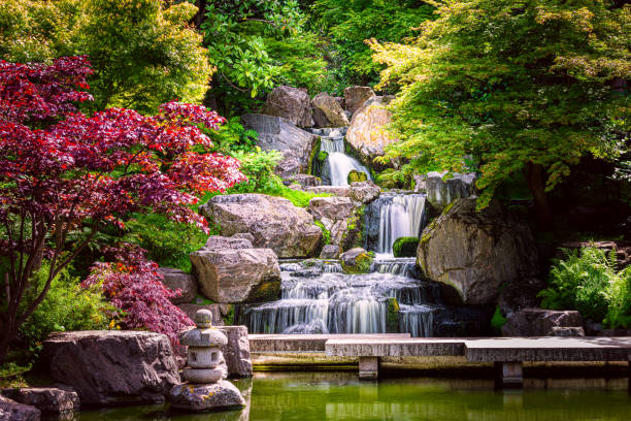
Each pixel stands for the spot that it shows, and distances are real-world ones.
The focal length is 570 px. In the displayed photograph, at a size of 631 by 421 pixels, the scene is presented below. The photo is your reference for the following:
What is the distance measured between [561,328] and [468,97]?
5.93 metres

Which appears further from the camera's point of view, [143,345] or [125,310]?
[125,310]

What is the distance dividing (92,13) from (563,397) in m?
11.3

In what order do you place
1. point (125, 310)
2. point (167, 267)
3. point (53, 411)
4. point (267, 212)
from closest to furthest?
1. point (53, 411)
2. point (125, 310)
3. point (167, 267)
4. point (267, 212)

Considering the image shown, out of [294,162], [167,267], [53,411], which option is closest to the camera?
[53,411]

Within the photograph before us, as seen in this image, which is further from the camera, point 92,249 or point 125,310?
point 92,249

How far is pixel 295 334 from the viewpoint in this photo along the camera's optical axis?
1030 cm

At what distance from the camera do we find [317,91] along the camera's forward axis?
89.1ft

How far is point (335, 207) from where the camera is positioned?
16406mm

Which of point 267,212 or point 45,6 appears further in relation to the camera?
point 267,212

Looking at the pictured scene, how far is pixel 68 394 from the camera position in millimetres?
6570

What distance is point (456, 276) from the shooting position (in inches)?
478

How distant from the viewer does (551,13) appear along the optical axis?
10.0m

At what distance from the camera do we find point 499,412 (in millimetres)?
6344

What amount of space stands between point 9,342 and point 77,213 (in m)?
1.76

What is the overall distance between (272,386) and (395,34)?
1913cm

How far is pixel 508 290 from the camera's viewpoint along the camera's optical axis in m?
11.7

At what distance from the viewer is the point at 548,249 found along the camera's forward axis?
42.0 feet

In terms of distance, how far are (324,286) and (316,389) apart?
4506mm

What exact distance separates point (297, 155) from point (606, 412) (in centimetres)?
1536

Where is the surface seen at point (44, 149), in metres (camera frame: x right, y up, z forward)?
(-2.84, 0.64, 5.94)

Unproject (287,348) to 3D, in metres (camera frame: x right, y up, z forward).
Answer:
(-0.46, -2.25, 9.23)

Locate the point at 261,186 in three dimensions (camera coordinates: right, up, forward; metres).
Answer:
(-1.71, 0.76, 17.83)
